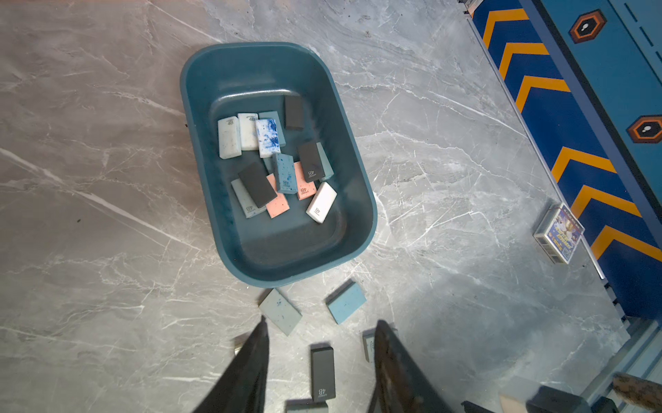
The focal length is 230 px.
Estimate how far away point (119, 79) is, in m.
0.27
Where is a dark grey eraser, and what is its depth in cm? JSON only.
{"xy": [251, 175], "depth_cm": 26.4}
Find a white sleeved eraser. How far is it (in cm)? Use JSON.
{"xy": [228, 125], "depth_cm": 27.8}
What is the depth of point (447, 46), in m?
0.46
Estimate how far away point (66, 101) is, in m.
0.25
